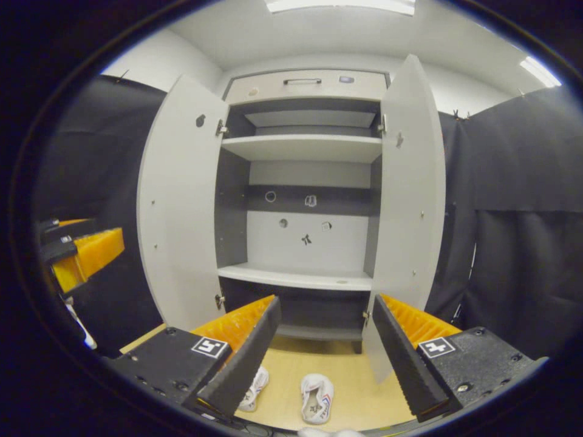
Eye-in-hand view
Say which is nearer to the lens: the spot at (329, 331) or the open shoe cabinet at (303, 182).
The spot at (329, 331)
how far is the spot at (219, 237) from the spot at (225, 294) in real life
About 213 millimeters
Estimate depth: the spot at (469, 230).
About 794 millimeters
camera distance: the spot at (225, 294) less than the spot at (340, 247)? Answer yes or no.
Yes
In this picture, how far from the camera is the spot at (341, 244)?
About 746 millimeters
